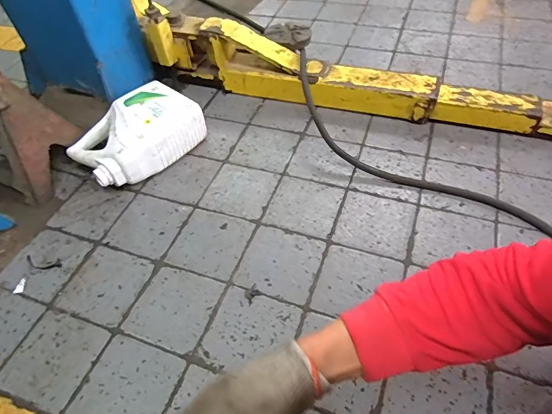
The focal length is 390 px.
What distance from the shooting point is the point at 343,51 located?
1239 mm

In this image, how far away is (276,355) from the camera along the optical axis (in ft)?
1.22

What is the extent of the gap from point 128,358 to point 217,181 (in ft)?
1.37

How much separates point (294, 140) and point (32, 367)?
71.5 centimetres

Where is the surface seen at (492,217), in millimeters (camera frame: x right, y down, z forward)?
(445, 21, 814)

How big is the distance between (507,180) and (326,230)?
42.2 cm

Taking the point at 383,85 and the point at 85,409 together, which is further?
the point at 383,85

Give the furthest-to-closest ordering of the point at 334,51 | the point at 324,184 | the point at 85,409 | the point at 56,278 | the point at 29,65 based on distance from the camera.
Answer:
the point at 334,51, the point at 29,65, the point at 324,184, the point at 56,278, the point at 85,409

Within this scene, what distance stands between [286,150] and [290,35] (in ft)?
1.11

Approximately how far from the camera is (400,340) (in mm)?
375

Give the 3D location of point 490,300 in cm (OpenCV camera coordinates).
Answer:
(19.4, 8.4, 35.9)

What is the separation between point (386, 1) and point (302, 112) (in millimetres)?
693

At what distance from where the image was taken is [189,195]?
89.5 cm

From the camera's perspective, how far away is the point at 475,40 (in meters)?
1.23

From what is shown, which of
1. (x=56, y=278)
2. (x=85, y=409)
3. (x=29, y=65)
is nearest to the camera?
(x=85, y=409)

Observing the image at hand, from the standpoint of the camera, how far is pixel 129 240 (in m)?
0.82

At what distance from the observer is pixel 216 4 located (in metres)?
1.47

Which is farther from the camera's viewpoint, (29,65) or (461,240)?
(29,65)

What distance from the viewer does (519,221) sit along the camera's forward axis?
0.80 m

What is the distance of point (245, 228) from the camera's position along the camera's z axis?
83.3 cm

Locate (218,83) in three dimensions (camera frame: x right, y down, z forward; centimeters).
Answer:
(-16.7, -35.5, 113.5)

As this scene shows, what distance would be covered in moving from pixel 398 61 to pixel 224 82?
52.6cm
